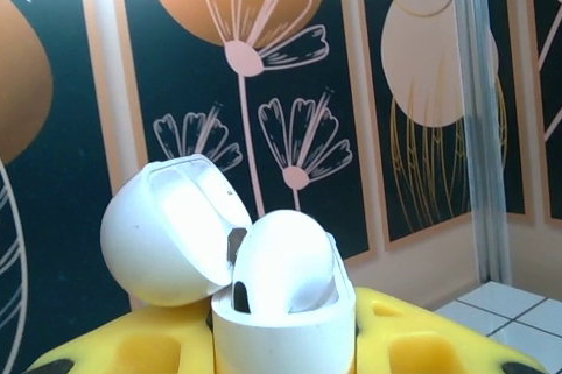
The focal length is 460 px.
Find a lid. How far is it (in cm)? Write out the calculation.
Pixel: (170, 221)
Opposite edges: (138, 174), (210, 294)
Size in the image = sqrt((210 - 138)**2 + (294 - 174)**2) = 140 px
Real size ~ 2.2 cm
Depth = focal length * real size / size in the image = 460 * 2.2 / 140 = 7.2 cm
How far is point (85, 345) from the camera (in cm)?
6.7
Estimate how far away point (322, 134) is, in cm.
64.4
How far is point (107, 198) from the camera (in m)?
0.490
